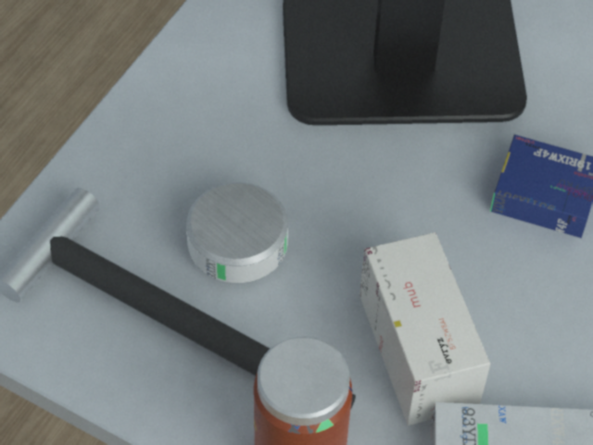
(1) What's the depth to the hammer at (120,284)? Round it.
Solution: 46 in.
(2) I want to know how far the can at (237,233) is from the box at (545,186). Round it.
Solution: 11 in.
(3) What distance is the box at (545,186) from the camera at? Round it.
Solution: 48 in.
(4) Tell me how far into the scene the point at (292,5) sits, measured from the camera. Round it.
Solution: 54 in.
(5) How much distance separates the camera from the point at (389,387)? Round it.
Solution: 45 in.
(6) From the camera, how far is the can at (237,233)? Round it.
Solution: 47 in.
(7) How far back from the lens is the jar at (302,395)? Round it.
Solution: 39 in.
